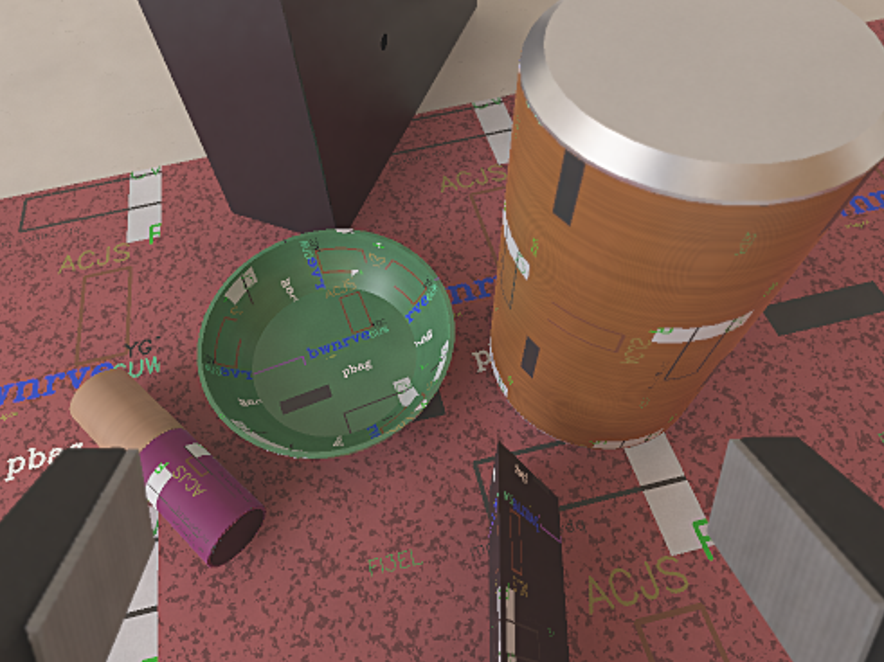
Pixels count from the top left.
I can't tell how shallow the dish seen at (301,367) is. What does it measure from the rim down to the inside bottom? approx. 19 mm
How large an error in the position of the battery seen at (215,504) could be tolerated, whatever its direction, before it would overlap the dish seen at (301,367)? approx. 11 mm
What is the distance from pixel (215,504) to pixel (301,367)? approx. 55 mm
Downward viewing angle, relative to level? approx. 61°
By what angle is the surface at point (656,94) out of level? approx. 0°
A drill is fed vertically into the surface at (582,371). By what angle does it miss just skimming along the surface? approx. 0°
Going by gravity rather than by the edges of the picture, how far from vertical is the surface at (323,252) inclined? approx. 29°
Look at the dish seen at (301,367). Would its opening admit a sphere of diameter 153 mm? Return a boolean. false
